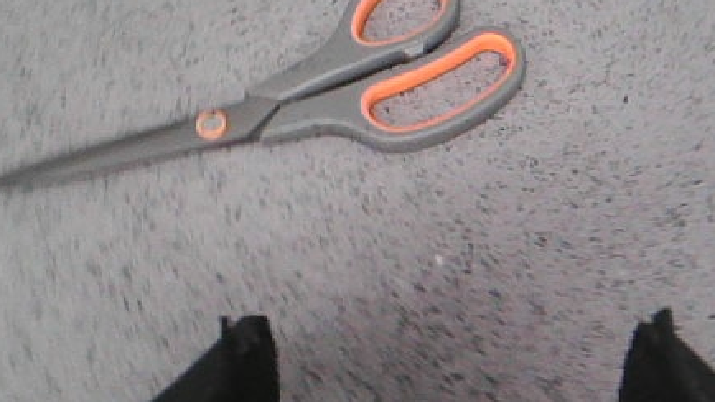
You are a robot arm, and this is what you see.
| the scissors at x=328, y=96 sideways distance from gripper (m) | left: 0.045 |
